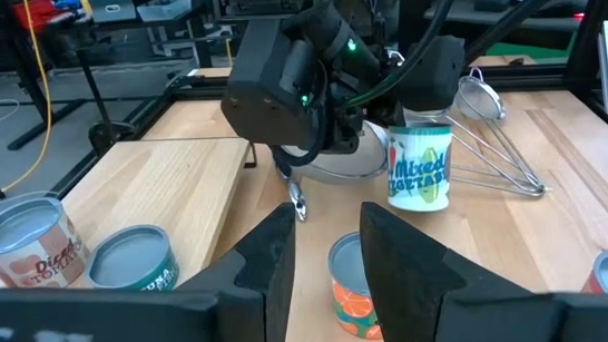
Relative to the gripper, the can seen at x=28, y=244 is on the left.
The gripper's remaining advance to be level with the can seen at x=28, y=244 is 5.3 inches.
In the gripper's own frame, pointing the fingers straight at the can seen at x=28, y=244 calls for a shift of 8.3 inches to the left and 4.0 inches down.
